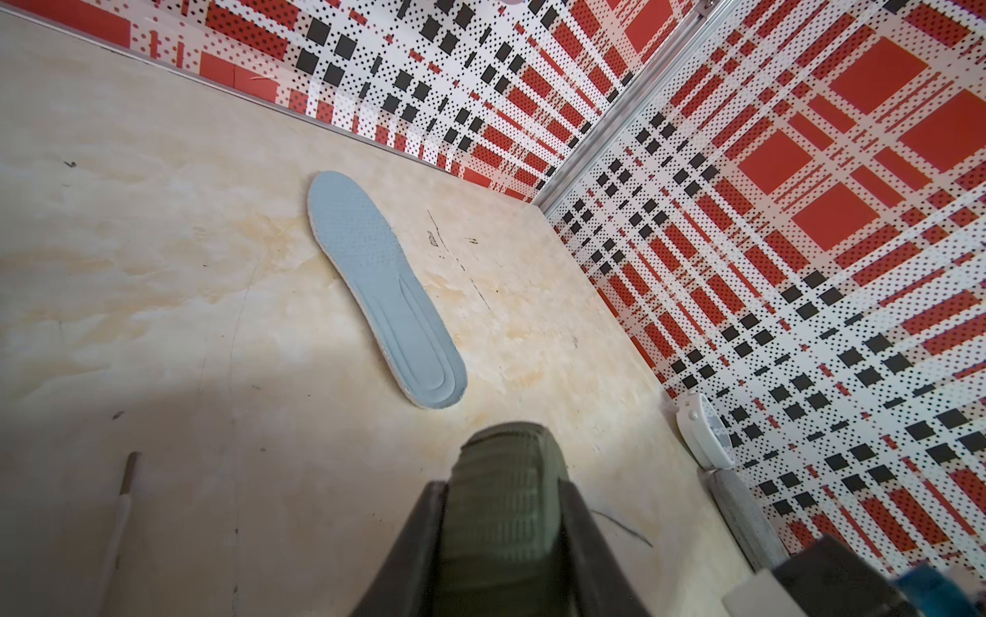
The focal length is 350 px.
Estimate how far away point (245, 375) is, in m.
0.193
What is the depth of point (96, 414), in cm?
14.7
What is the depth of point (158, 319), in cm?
18.1
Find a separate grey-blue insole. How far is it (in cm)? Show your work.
Location: (384, 288)
Edge pixels: (318, 173), (451, 405)
Apparent span = √((451 − 318)² + (405 − 173)²) = 267 px
Physical span ≈ 23.3 cm
Depth = focal length × physical span / apparent span = 350 × 23.3 / 267 = 30.5 cm
